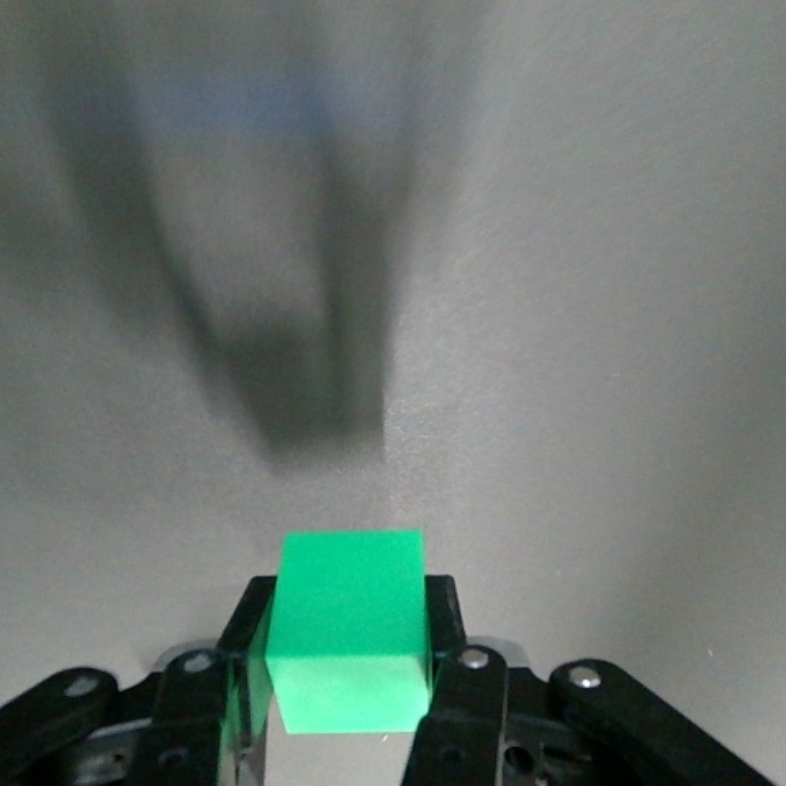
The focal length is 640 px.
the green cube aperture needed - 3 cm
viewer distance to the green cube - 13 cm
